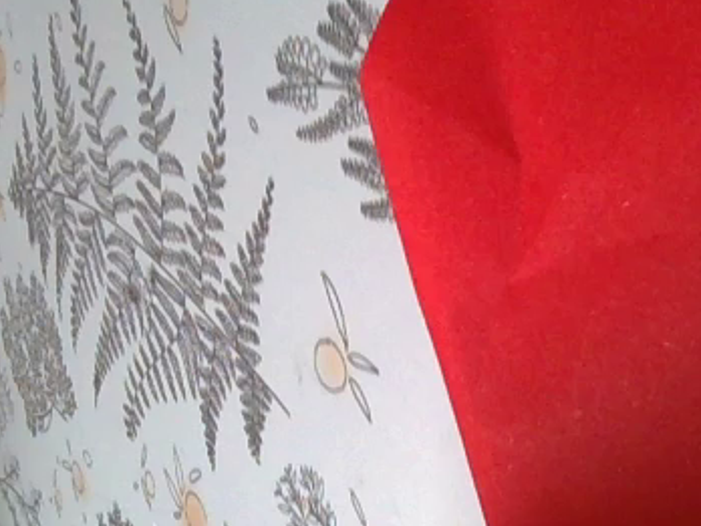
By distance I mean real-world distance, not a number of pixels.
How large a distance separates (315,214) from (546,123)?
0.049 meters

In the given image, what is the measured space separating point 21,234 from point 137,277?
0.095m

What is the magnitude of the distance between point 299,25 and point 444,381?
5.6 centimetres

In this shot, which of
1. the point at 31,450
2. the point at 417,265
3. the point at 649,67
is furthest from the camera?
the point at 31,450

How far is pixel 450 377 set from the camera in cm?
9.2

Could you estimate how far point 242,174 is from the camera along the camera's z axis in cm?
13.6

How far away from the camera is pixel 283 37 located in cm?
12.2

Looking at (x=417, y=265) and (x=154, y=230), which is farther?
(x=154, y=230)

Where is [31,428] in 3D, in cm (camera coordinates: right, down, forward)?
(-10.3, 5.5, 27.1)

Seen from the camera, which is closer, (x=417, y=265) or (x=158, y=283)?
(x=417, y=265)

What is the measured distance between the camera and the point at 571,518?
79mm

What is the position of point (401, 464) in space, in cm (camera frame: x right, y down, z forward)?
(0.7, 2.7, 10.6)

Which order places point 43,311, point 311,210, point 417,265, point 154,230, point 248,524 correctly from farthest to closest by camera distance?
point 43,311 → point 154,230 → point 248,524 → point 311,210 → point 417,265

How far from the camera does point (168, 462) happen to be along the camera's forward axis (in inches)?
6.93

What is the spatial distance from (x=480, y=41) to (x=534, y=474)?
0.153 ft

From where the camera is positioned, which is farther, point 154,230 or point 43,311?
point 43,311

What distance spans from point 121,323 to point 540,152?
5.33 inches

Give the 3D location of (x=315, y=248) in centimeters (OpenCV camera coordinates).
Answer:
(-0.5, -0.2, 11.9)

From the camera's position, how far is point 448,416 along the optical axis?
0.319ft

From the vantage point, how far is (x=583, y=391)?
0.251ft

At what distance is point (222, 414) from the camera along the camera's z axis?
0.150 metres

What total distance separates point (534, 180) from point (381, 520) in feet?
0.189

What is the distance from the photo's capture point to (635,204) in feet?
0.228
